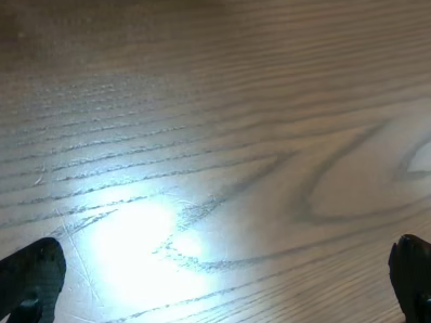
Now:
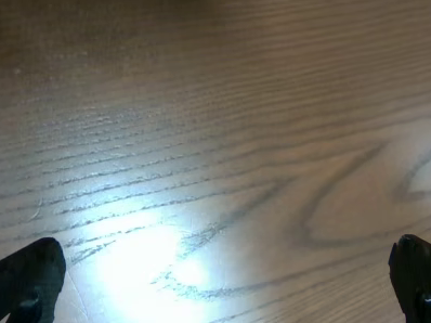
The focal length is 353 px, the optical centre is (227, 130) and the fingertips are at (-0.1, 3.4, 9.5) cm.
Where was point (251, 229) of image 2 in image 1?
[252, 202]
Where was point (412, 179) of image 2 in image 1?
[412, 158]
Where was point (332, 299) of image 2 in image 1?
[332, 275]
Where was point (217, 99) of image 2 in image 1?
[220, 71]
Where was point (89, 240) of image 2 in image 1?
[91, 207]
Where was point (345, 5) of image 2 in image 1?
out of view
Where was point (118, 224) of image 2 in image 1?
[120, 193]
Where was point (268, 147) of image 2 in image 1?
[270, 121]
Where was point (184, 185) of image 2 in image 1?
[186, 156]
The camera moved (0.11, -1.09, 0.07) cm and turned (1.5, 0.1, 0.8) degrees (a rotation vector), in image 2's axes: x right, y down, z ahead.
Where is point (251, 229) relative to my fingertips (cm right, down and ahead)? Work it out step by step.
Match in image 1: (252, 202)
Lens distortion: small
Without the rotation = (252, 202) rotated by (-1.5, -0.1, -0.8) degrees = (253, 211)
Disparity in y = 211 - 229 = -18 px
Pixels from centre = 211 - 130 = 81 px
Depth = (focal length * move down - pixels from centre * move ahead) / disparity = (353 * (-1.09) - 81 * 0.07) / (-18) = (-384.77 - 5.67) / (-18) = -390.44 / (-18) = 21.7 cm
Right of the camera = (x - centre x) * depth / focal length = (251 - 227) * 21.7 / 353 = 1.5 cm
Down from the camera = (y - centre y) * depth / focal length = (229 - 130) * 21.7 / 353 = 6.1 cm
Offset = (right, down, depth) - fingertips = (1.5, 6.1, 21.7) - (-0.1, 3.4, 9.5) = (1.6, 2.7, 12.2) cm
Between the fingers? no
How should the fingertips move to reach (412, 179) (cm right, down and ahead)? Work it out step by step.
Match in image 1: (412, 158)
Lens distortion: small
Without the rotation = (412, 158) rotated by (-1.5, -0.1, -0.8) degrees = (412, 165)
Disparity in y = 165 - 179 = -14 px
Pixels from centre = 165 - 130 = 35 px
Depth = (focal length * move down - pixels from centre * move ahead) / disparity = (353 * (-1.09) - 35 * 0.07) / (-14) = (-384.77 - 2.45) / (-14) = -387.22 / (-14) = 27.7 cm
Right of the camera = (x - centre x) * depth / focal length = (412 - 227) * 27.7 / 353 = 14.5 cm
Down from the camera = (y - centre y) * depth / focal length = (179 - 130) * 27.7 / 353 = 3.8 cm
Offset = (right, down, depth) - fingertips = (14.5, 3.8, 27.7) - (-0.1, 3.4, 9.5) = (14.6, 0.4, 18.2) cm
Between the fingers? no
